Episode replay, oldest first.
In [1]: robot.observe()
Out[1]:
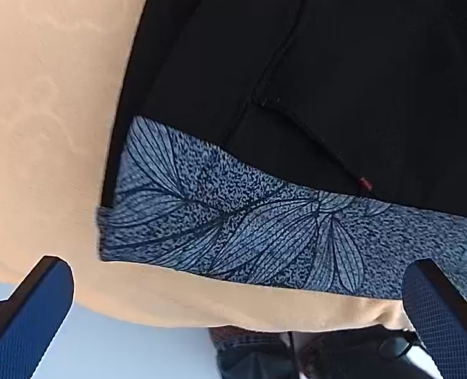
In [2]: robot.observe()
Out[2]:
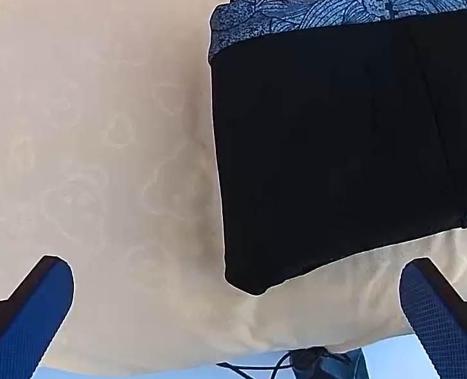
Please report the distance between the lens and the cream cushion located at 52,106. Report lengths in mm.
The camera is 385 mm from the cream cushion located at 52,106.
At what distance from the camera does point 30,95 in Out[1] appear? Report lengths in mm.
It's 209 mm away.
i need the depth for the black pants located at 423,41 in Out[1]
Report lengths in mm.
Estimated at 220 mm.
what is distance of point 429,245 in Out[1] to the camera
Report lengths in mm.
About 219 mm.
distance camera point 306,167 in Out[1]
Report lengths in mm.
I'd say 204 mm.
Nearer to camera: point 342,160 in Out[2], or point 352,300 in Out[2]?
Point 342,160 in Out[2] is the nearer one.
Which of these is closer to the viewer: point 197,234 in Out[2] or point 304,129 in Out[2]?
Closer: point 304,129 in Out[2]
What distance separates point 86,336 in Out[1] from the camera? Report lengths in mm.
It's 712 mm away.
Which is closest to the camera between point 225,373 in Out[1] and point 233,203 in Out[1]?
Point 233,203 in Out[1].
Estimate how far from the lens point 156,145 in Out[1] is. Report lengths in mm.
Its depth is about 173 mm.
